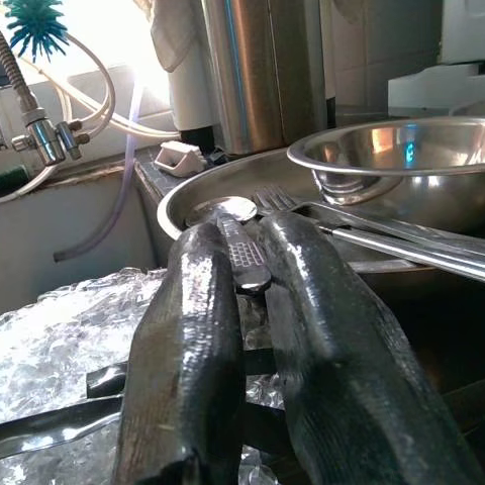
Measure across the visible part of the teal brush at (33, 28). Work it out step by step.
Actual size ≈ 4.3 cm
Opposite edges: (15, 31), (61, 24)
Apparent size = √((61 − 15)² + (31 − 24)²) = 47 px
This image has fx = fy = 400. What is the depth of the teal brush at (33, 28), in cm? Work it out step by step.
Depth = focal length × actual size ÷ apparent size = 400 × 4.3 ÷ 47 = 36.6 cm
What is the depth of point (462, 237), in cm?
13.2
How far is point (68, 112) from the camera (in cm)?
54.4
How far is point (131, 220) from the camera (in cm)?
56.1
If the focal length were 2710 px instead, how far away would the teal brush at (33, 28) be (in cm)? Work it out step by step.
Depth = focal length × actual size ÷ apparent size = 2710 × 4.3 ÷ 47 = 247.9 cm
